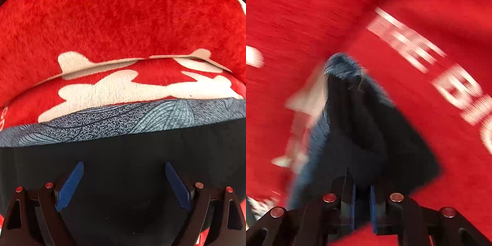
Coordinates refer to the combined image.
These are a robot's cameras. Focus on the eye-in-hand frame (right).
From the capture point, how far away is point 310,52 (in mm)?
209

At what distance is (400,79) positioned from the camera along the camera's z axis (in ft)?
0.550

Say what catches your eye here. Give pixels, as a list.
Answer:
- pants [365, 132]

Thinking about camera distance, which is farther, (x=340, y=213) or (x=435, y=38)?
(x=435, y=38)

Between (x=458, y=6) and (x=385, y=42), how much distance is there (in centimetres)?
9.3

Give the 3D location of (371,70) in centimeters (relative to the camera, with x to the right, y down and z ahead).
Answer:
(0.3, -6.1, 19.5)

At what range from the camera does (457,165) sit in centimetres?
12.6

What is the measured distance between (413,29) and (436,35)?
0.094 feet

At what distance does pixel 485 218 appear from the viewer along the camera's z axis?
0.094m

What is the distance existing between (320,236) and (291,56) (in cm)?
21.6

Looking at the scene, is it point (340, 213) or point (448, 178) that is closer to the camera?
point (340, 213)

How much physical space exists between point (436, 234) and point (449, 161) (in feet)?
0.267

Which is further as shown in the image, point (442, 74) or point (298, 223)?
point (442, 74)

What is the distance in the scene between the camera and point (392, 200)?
7.8 centimetres

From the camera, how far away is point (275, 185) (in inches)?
19.06

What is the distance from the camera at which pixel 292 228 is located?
61 mm

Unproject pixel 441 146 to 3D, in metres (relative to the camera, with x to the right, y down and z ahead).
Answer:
(0.063, 0.020, 0.139)

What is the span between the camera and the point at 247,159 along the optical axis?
332mm
